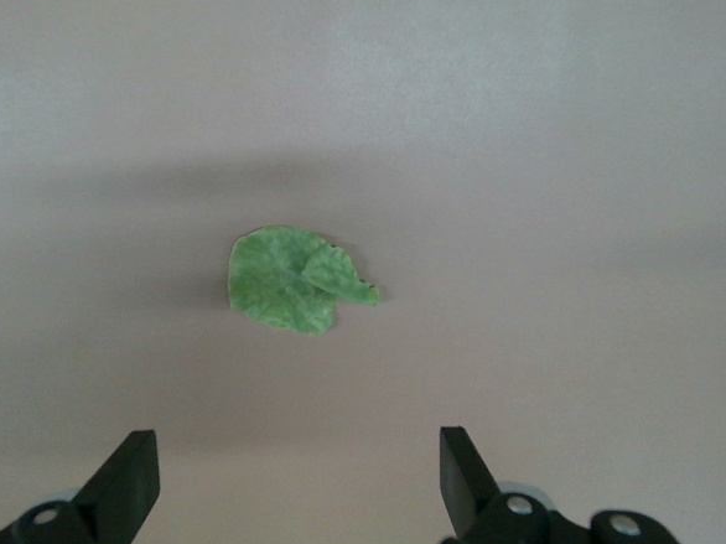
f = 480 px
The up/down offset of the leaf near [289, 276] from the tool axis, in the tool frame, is 1.0 centimetres up.
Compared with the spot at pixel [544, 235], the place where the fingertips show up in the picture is lower.
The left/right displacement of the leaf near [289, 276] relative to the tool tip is 2.7 centimetres left.
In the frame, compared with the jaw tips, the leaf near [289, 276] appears higher.
